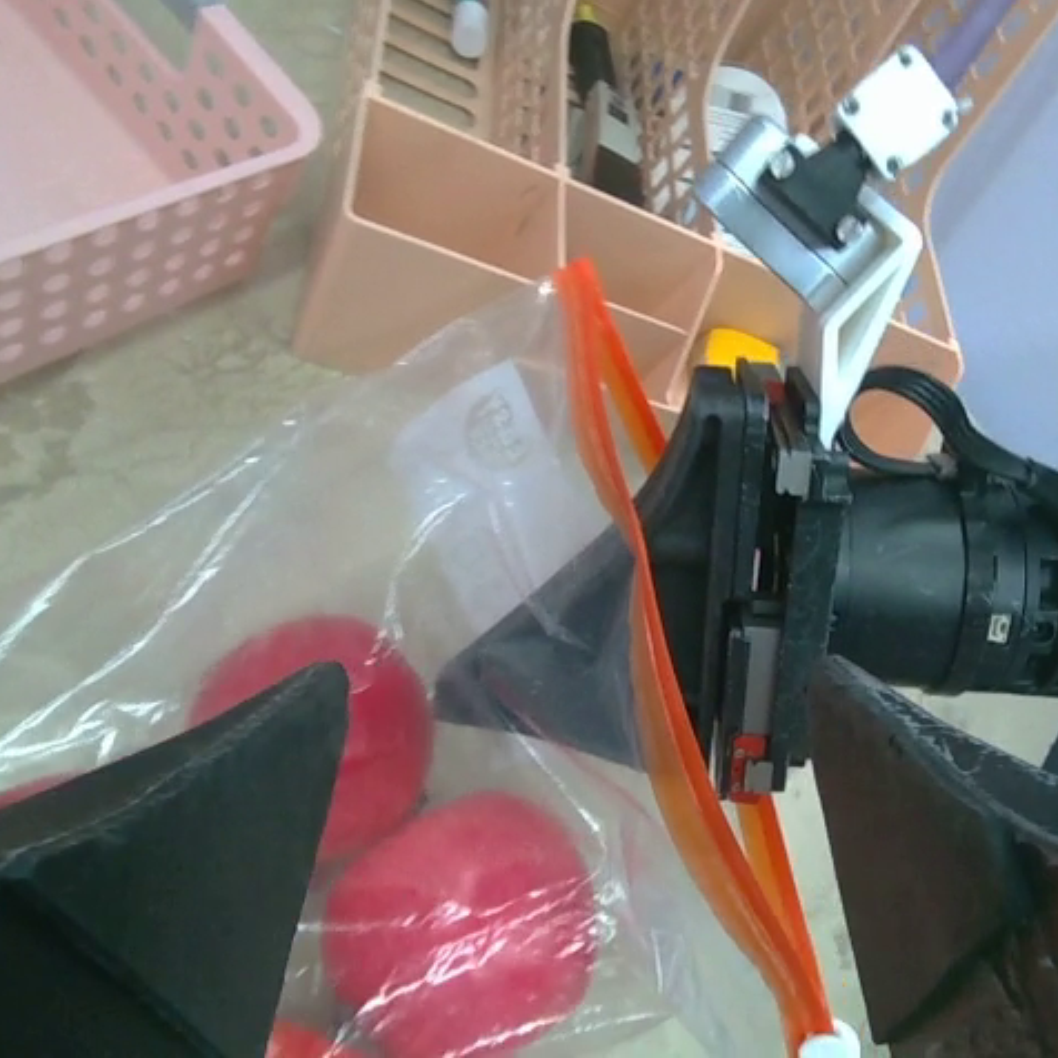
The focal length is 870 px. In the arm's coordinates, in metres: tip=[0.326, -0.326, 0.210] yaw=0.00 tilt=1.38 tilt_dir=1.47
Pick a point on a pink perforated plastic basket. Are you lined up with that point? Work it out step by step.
Pink perforated plastic basket: at (90, 181)
Going straight down, the gripper lands at: (322, 847)
Offset right in the picture ≈ -0.135 m
Offset up in the picture ≈ 0.238 m
Picture right, in the arm's axes = (cos(yaw), sin(yaw)) = (cos(0.00), sin(0.00)) = (1.000, 0.000)
Picture up, in the arm's axes = (-sin(yaw), cos(yaw)) = (0.000, 1.000)
Move = offset right × picture right + offset up × picture up = -0.135 × (1.000, 0.000) + 0.238 × (0.000, 1.000) = (-0.135, 0.238) m
New position = tip + move = (0.326, -0.326) + (-0.135, 0.238) = (0.191, -0.088) m
Distance to move = √((-0.135)² + 0.238²) = 0.274 m
Lined up (within 0.02 m)? 0.274 ≥ 0.02, so no
